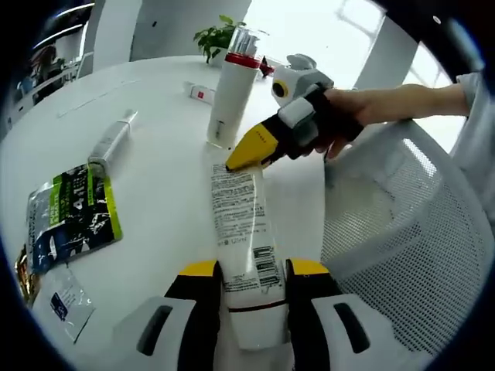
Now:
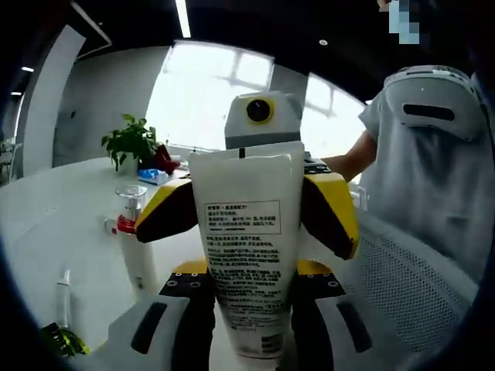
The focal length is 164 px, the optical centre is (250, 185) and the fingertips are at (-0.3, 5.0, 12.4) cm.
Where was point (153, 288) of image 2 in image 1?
[228, 143]
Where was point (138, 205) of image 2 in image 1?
[255, 43]
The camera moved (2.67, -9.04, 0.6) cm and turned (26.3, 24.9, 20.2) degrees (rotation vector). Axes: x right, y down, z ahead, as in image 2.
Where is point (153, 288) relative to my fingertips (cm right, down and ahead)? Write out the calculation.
In image 1: (228, 143)
Lens distortion: too large to triangulate
Estimated depth ≈ 18.3 cm
Right of the camera ≈ -15.1 cm
Down from the camera ≈ 16.0 cm
Offset = (right, down, depth) − fingertips = (-15.1, 16.0, 18.3) − (-0.3, 5.0, 12.4) = (-14.8, 11.0, 5.9) cm
Between the fingers? no
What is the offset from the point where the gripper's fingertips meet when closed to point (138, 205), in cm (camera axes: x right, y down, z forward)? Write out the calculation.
In image 1: (255, 43)
Lens distortion: too large to triangulate
Estimated depth ≈ 15.4 cm
Right of the camera ≈ -12.9 cm
Down from the camera ≈ 2.3 cm
Offset = (right, down, depth) − fingertips = (-12.9, 2.3, 15.4) − (-0.3, 5.0, 12.4) = (-12.6, -2.7, 3.0) cm
Between the fingers? no
